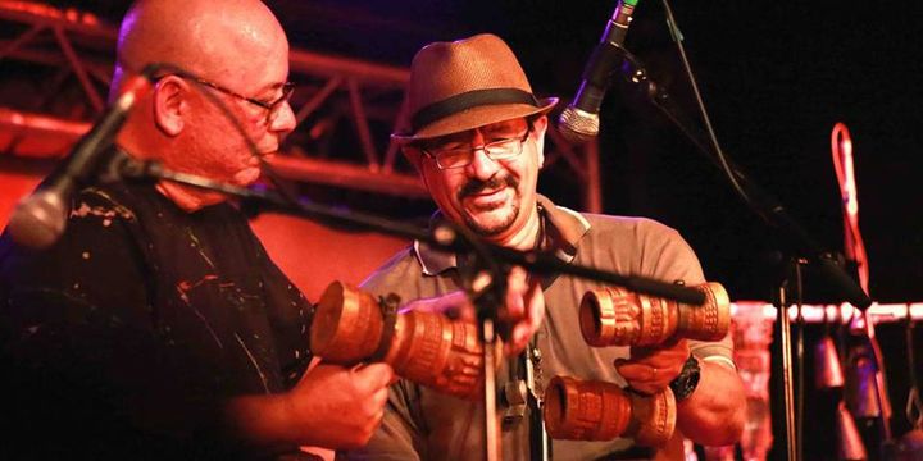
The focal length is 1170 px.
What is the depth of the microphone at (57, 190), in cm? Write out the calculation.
Opposite edges: (154, 67), (4, 234)
Real size across the view ≈ 38.6 cm
Apparent size = √((154 - 4)² + (234 - 67)²) = 224 px
Depth = focal length · real size / apparent size = 1170 · 38.6 / 224 = 201.6 cm
